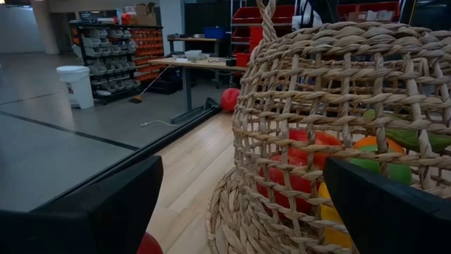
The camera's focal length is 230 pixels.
Verify: TCP axis passes within 40 mm of the basket at pixel (312, 98).
=> no
What is the depth value of the basket at pixel (312, 98)?
=> The camera sees the basket at pixel (312, 98) at a depth of 186 mm.
